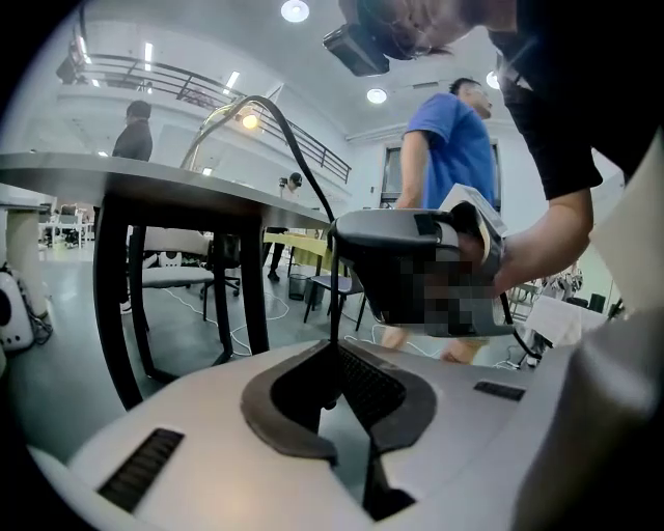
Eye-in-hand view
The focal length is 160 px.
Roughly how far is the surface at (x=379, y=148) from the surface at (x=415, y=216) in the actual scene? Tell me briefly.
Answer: About 5.96 m, straight-line.
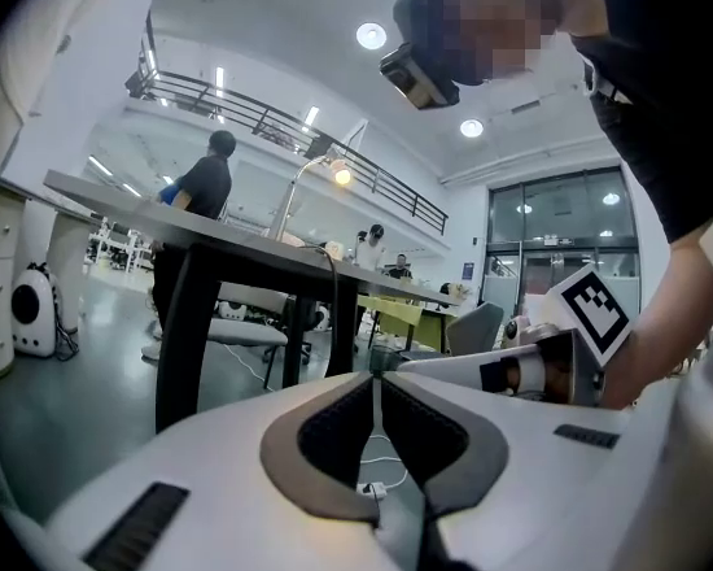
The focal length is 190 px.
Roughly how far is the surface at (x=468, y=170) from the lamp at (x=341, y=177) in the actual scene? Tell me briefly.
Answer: About 5.49 m, straight-line.
